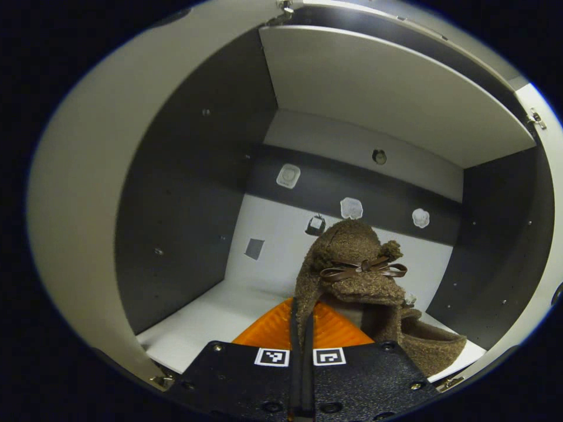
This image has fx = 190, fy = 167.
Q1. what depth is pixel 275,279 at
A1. That's 35.9 cm.

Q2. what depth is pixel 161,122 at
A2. That's 10.2 cm.

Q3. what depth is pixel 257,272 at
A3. That's 36.4 cm.

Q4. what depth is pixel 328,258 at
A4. That's 14.6 cm.

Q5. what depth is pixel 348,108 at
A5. That's 30.5 cm.

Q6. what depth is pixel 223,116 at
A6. That's 19.0 cm.

